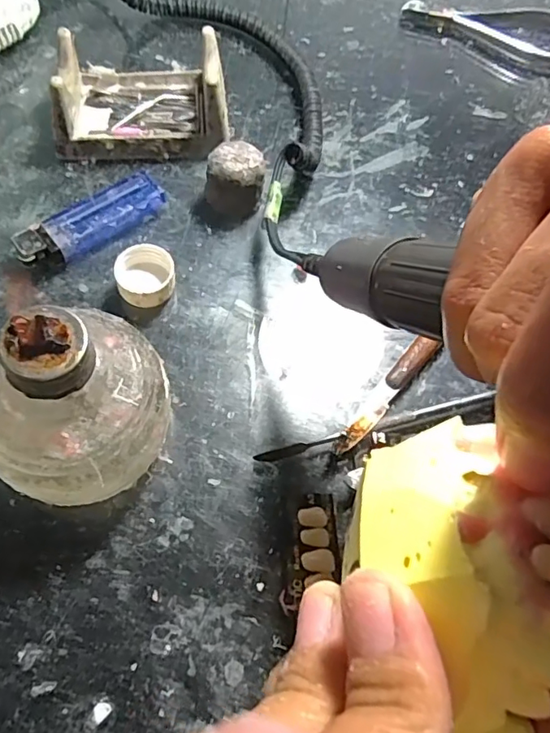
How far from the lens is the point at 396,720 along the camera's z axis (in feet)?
0.23

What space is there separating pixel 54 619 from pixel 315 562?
0.10 metres

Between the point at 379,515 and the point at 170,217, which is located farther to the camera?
the point at 170,217

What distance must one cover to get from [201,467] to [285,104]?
9.43 inches

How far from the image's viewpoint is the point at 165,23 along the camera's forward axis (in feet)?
1.20

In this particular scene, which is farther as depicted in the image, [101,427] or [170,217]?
[170,217]

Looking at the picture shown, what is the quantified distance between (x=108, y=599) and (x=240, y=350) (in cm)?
12.3

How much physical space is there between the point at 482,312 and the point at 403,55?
0.34 m

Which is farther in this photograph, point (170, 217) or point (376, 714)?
point (170, 217)

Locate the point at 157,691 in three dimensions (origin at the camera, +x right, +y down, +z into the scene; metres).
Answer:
(-0.043, 0.118, 0.198)

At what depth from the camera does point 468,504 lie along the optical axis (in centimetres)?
9.1

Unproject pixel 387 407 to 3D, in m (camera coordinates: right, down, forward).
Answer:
(0.050, 0.018, 0.251)

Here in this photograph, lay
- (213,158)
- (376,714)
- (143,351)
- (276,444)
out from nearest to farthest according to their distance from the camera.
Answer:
(376,714), (143,351), (276,444), (213,158)

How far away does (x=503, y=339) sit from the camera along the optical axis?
105 mm

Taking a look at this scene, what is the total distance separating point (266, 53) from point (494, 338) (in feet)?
1.08

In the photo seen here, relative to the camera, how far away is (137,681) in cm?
19.7

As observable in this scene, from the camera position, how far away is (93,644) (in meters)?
0.20

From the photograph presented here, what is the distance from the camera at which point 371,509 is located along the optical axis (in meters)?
0.10

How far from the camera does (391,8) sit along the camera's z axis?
15.72 inches

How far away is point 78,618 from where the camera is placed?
20.4cm

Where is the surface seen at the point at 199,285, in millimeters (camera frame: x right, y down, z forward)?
(-40, -42, 278)

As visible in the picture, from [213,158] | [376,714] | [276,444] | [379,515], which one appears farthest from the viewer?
[213,158]

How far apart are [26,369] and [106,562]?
0.301ft
